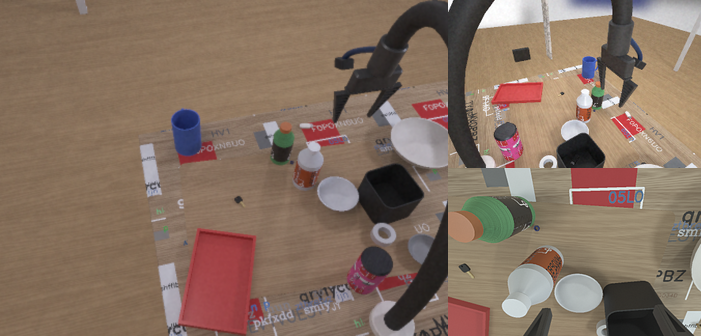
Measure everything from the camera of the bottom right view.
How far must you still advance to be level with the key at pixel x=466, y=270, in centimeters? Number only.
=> 18.7
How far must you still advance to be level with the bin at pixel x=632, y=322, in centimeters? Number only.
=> 14.2
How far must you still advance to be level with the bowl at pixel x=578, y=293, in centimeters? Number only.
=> 17.0
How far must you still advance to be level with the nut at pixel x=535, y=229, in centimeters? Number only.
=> 19.0
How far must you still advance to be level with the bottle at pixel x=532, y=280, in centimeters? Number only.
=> 7.2
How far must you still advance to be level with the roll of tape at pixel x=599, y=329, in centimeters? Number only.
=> 14.2
